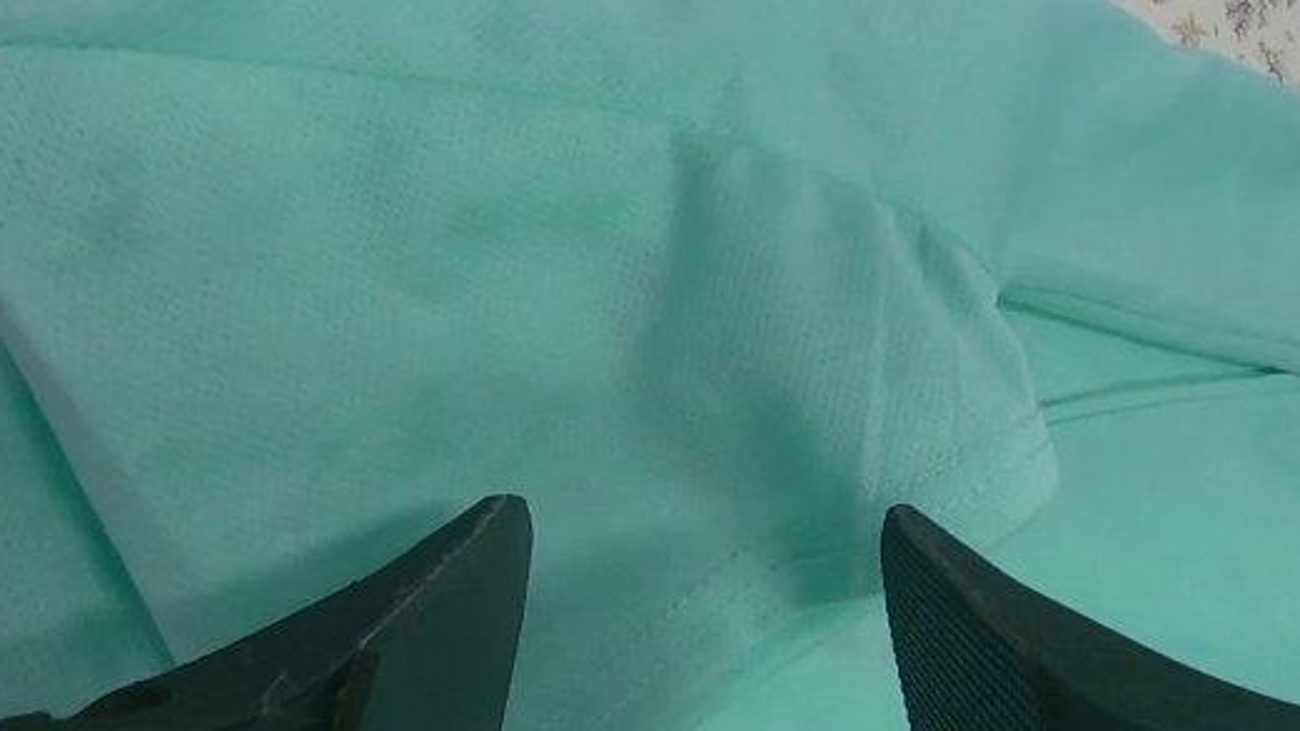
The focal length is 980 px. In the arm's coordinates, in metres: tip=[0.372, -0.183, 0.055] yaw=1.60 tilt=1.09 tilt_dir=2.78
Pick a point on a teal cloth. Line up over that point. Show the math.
Teal cloth: pixel (407, 158)
Going straight down, the gripper lands at: (608, 519)
Error right in the picture ≈ -0.038 m
Error up in the picture ≈ 0.055 m
Picture right, in the arm's axes = (cos(yaw), sin(yaw)) = (cos(1.60), sin(1.60)) = (-0.029, 1.000)
Picture up, in the arm's axes = (-sin(yaw), cos(yaw)) = (-1.000, -0.029)
Move = error right × picture right + error up × picture up = -0.038 × (-0.029, 1.000) + 0.055 × (-1.000, -0.029) = (-0.054, -0.040) m
Target = tip + move = (0.372, -0.183) + (-0.054, -0.040) = (0.318, -0.223) m
Length of the move = √((-0.054)² + (-0.040)²) = 0.067 m
Lined up already (within 0.02 m)? 0.067 ≥ 0.02, so no
